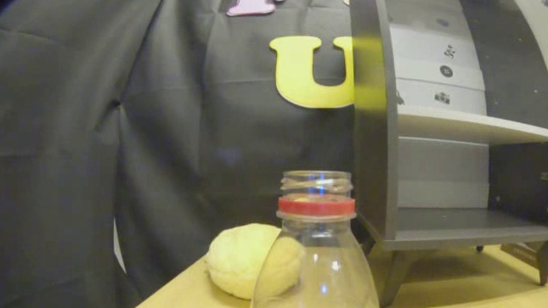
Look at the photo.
What's the z-distance of the surface at column 143, row 279 from the camera? Report lengths in inches. A rough figure will do. Tell me briefly.
Maybe 31 inches.
Quick check: how far is the surface at column 499, row 36 from the surface at column 356, row 97? Report lengths in inches. A rough figure will do. Answer in a sentence.
My estimate is 19 inches.
What depth does the camera see the surface at column 142, row 43 at? Report lengths in inches. A rough figure will do. Answer in a sentence.
It's 36 inches away.
